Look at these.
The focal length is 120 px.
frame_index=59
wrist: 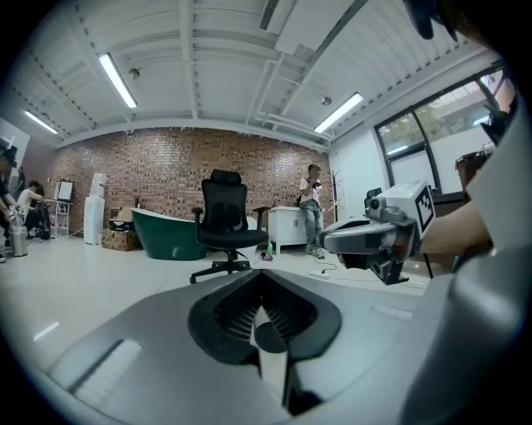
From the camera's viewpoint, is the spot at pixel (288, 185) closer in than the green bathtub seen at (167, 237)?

Nope.

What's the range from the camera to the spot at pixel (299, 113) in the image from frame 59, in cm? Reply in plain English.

The camera is 235cm from the spot at pixel (299, 113) in the image from frame 59.

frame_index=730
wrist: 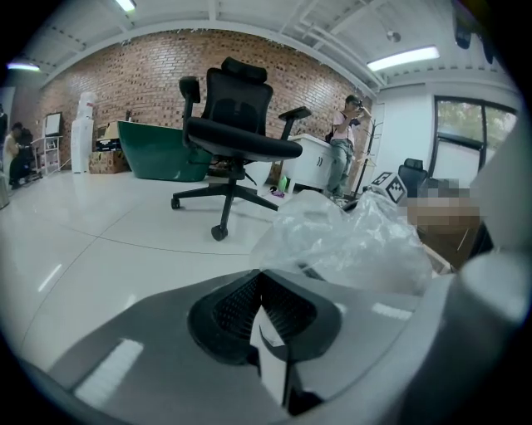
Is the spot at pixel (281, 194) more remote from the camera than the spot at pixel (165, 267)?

Yep.

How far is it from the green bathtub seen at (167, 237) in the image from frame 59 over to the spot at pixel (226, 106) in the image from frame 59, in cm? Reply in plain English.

approx 270cm

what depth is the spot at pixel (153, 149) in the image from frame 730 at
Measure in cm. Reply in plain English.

Estimated at 93cm.

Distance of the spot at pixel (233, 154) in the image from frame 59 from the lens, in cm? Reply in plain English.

That's 239cm.

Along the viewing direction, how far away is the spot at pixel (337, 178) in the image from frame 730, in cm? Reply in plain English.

I'd say 143cm.

